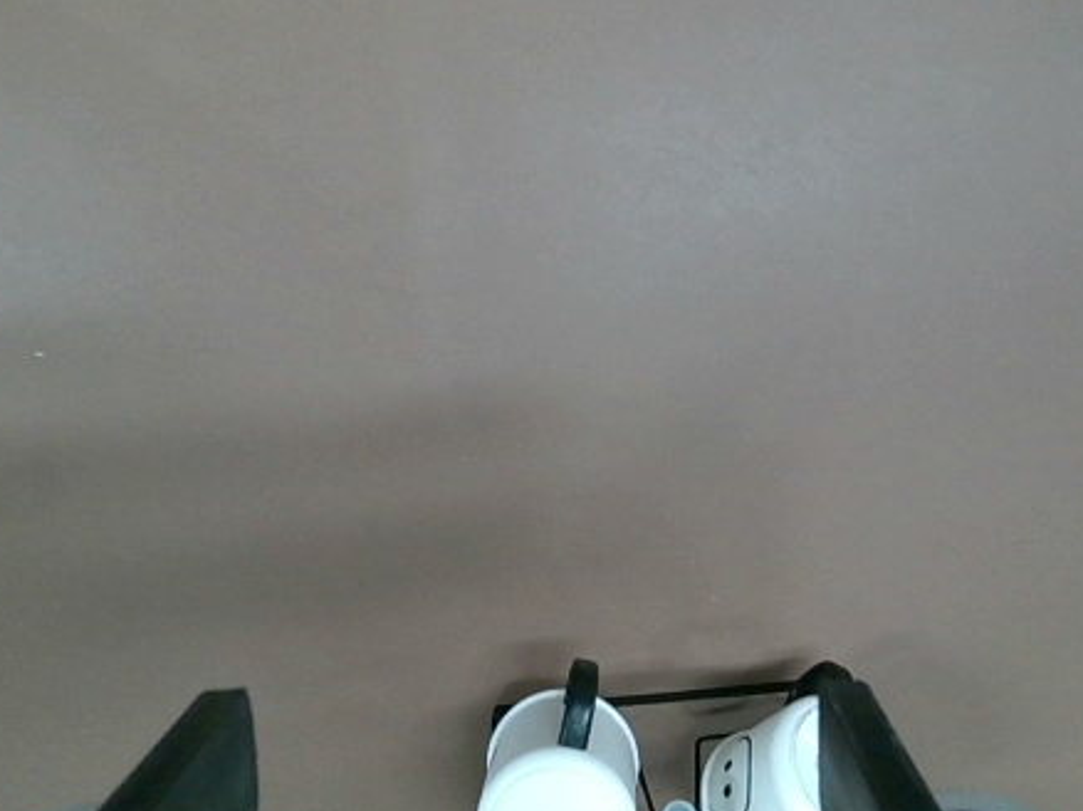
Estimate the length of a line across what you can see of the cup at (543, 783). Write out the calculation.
Actual size ≈ 8.2 cm
Endpoints: (485, 783), (634, 783)
Apparent size = 634 − 485 = 149 px
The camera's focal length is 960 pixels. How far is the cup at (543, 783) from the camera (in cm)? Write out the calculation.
Depth = focal length × actual size ÷ apparent size = 960 × 8.2 ÷ 149 = 52.8 cm
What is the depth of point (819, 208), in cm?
63.0
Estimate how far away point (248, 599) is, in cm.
65.2
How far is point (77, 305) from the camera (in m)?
0.629
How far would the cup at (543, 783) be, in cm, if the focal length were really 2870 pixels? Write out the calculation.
Depth = focal length × actual size ÷ apparent size = 2870 × 8.2 ÷ 149 = 157.9 cm
